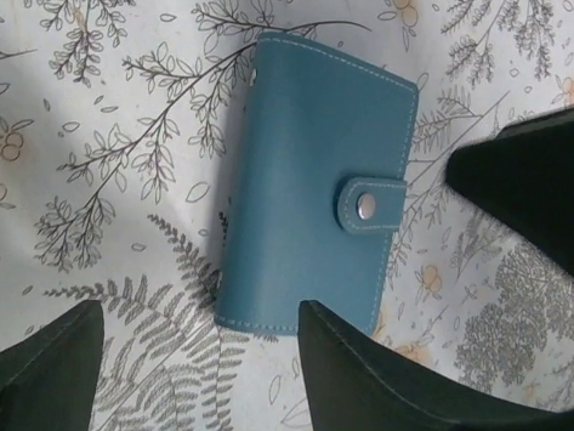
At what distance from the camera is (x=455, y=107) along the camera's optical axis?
267mm

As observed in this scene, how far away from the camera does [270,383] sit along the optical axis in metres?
0.219

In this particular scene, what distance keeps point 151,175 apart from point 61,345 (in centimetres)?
8.8

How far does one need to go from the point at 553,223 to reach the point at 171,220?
11.6cm

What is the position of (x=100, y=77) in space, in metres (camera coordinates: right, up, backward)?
(-0.060, 0.045, -0.163)

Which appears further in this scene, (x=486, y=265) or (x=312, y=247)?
(x=486, y=265)

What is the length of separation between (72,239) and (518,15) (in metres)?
0.249

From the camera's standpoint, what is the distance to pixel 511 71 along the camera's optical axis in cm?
29.0

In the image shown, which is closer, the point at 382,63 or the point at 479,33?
the point at 382,63

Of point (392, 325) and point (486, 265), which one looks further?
point (486, 265)

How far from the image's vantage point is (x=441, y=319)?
0.281 m

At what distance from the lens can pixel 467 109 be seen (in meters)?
0.273

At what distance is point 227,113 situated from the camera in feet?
0.632

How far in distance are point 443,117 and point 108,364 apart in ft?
0.621

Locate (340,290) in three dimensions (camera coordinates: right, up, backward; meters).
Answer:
(0.020, -0.030, -0.209)

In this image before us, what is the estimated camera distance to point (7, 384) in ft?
0.252

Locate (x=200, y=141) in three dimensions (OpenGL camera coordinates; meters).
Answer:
(-0.032, 0.027, -0.187)

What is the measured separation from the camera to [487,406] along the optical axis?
0.075 meters

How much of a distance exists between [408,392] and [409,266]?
18.4 centimetres

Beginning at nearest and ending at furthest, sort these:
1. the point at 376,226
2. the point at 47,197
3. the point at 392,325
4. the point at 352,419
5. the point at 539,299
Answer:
the point at 352,419
the point at 47,197
the point at 376,226
the point at 392,325
the point at 539,299

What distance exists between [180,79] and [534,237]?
119 millimetres

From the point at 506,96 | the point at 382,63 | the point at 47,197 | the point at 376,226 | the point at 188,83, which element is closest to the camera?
the point at 47,197

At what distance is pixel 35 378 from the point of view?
0.271 feet
